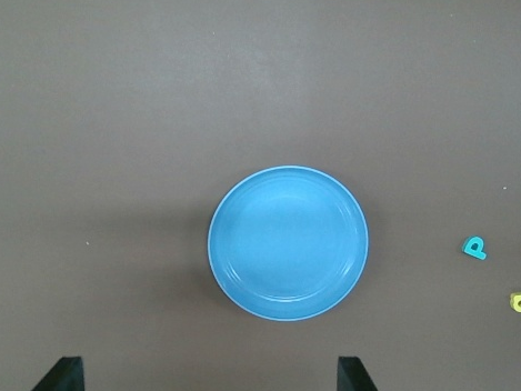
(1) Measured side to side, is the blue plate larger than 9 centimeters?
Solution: yes
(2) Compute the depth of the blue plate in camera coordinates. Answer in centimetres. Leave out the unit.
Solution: 54.3
